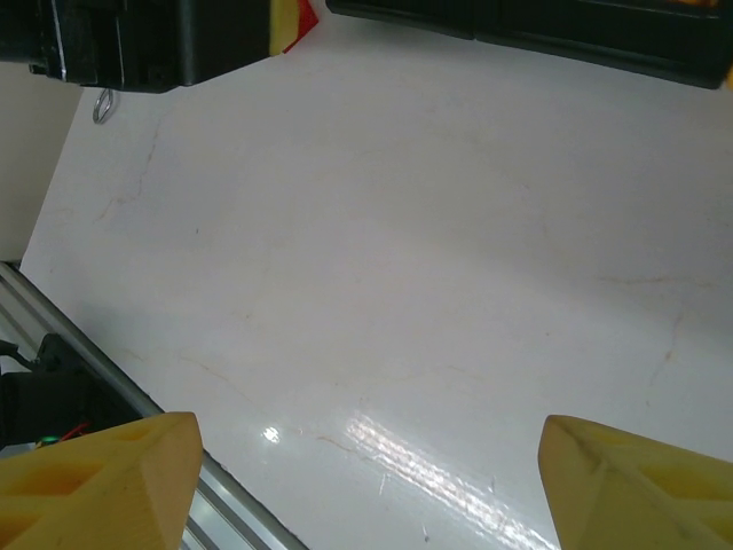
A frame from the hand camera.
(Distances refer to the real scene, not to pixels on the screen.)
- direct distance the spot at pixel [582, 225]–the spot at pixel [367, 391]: 15.4 centimetres.
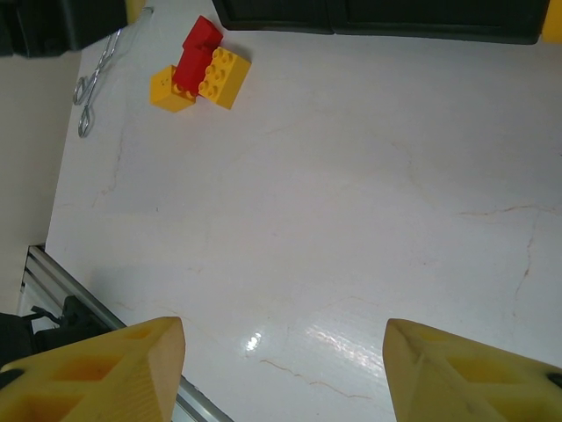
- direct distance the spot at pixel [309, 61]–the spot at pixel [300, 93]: 2.7 centimetres.
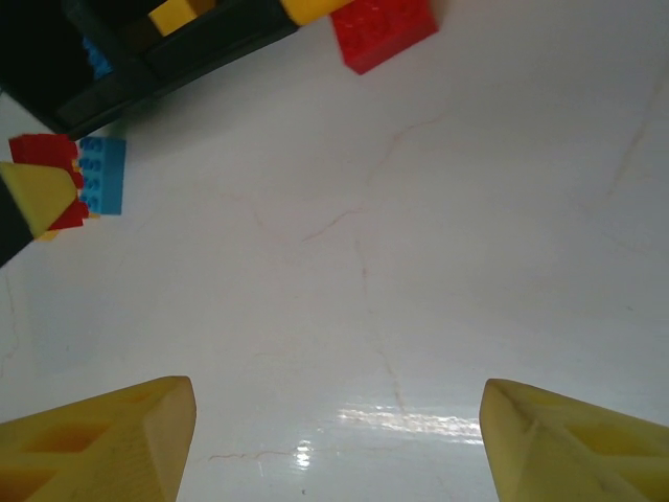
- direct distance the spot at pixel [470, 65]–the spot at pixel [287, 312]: 17.4 centimetres.
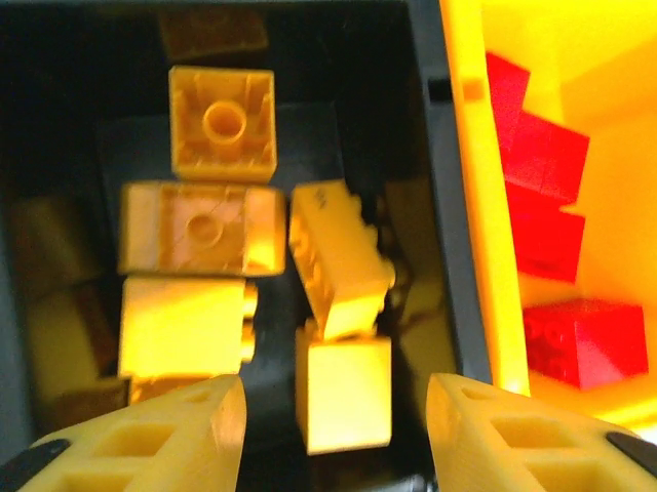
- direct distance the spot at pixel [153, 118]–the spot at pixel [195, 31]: 6.0 centimetres.
